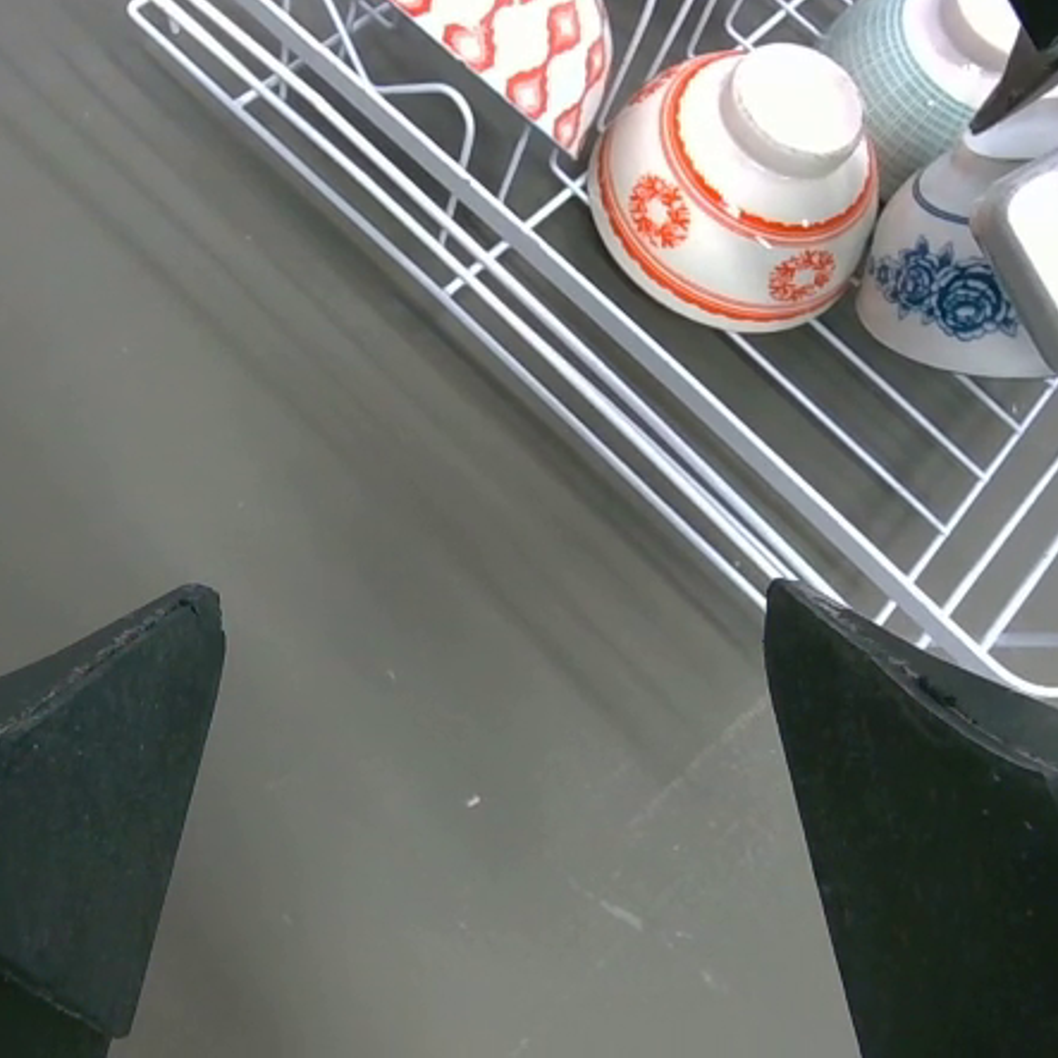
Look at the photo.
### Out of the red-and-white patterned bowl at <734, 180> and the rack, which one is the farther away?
rack

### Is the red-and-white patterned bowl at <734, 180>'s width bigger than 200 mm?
no

